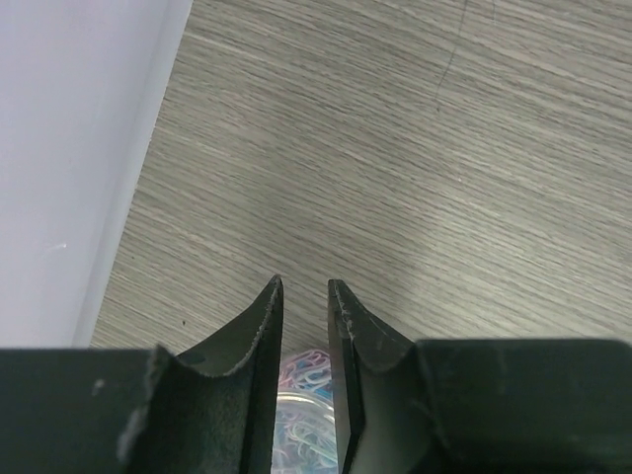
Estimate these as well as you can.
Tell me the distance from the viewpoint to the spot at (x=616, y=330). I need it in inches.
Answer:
approx. 6.3 inches
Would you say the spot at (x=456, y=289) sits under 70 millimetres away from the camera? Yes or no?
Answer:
no
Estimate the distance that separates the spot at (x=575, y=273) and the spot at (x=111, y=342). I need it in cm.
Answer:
approx. 23.3 centimetres
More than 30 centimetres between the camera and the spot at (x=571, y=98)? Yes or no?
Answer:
no
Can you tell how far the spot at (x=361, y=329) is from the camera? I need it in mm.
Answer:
approx. 95 millimetres
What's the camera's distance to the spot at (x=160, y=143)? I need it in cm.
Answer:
approx. 19.2 centimetres
